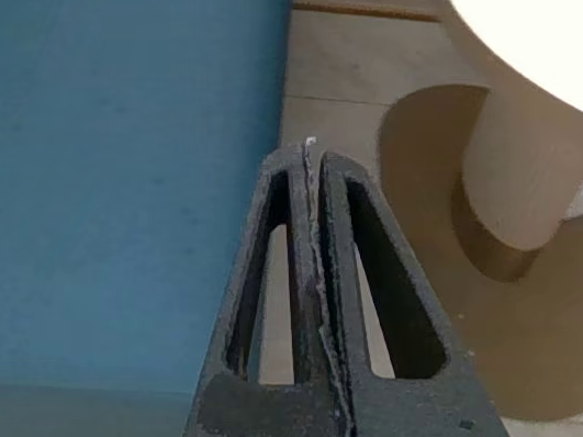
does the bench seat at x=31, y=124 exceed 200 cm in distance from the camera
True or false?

false

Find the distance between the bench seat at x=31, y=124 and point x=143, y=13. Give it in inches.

roughly 8.7 in

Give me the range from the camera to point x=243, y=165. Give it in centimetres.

roughly 70.3 cm

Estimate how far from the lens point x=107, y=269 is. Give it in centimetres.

roughly 61.1 cm

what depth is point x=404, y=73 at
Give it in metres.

roughly 1.587 m

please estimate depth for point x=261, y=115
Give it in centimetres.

roughly 75.7 cm

